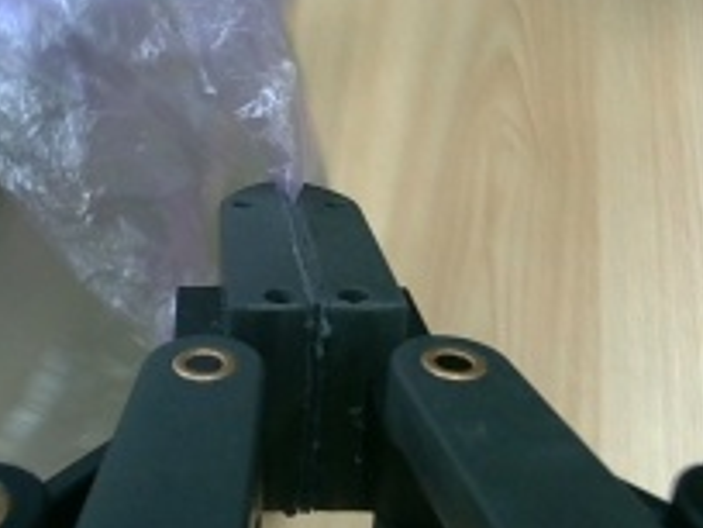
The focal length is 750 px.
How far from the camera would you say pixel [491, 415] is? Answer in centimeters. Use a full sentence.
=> Looking through the camera, pixel [491, 415] is about 7.1 centimeters away.
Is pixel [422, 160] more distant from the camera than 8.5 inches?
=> yes
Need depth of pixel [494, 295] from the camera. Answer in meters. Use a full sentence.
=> Measured from the camera, pixel [494, 295] is 0.280 meters away.
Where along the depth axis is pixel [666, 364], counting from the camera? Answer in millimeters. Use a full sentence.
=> The range from the camera to pixel [666, 364] is 253 millimeters.
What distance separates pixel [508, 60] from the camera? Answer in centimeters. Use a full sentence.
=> The distance between the lens and pixel [508, 60] is 34.3 centimeters.
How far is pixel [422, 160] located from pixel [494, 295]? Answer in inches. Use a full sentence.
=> distance from pixel [422, 160] to pixel [494, 295] is roughly 2.9 inches
